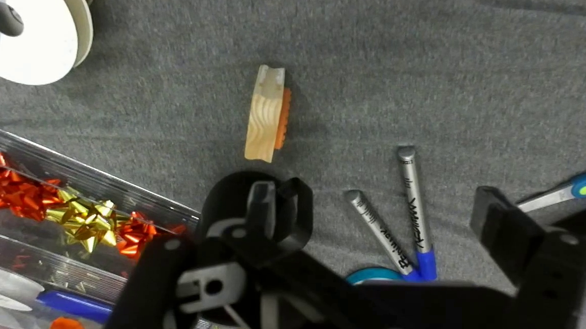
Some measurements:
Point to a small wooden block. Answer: 265,115
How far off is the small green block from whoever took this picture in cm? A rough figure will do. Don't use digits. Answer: Not in this picture
